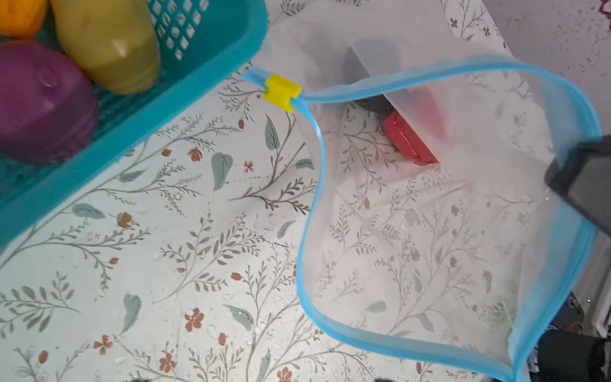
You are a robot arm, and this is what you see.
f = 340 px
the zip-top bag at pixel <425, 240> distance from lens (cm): 40.4
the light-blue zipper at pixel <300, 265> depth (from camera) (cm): 30.8
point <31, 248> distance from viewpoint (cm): 22.0
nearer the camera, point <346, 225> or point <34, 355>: point <34, 355>
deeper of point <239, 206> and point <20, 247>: point <239, 206>
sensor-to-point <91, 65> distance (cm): 22.1
